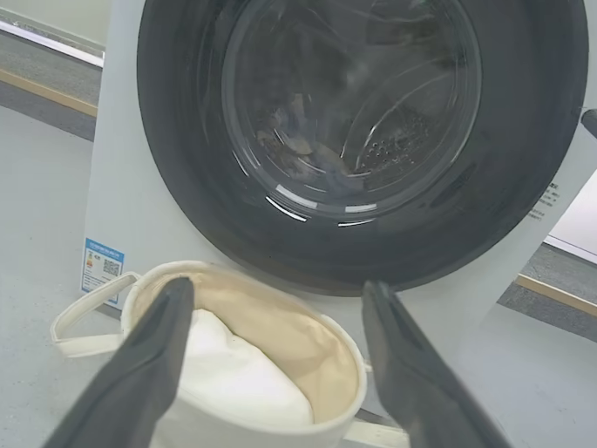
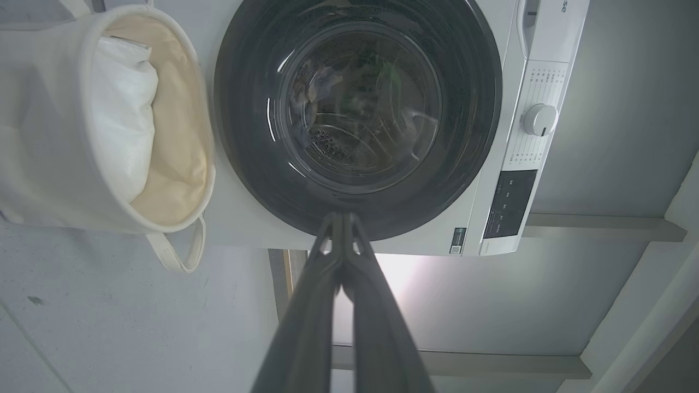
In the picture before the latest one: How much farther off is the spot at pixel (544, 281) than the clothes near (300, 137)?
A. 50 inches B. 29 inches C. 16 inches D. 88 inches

B. 29 inches

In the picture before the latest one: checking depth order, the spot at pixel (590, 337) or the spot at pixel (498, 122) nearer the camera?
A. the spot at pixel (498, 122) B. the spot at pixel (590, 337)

A. the spot at pixel (498, 122)

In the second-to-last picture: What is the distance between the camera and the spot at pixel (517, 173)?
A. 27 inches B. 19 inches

B. 19 inches

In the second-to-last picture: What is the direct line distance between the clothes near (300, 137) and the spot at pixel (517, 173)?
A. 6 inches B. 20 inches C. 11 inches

C. 11 inches

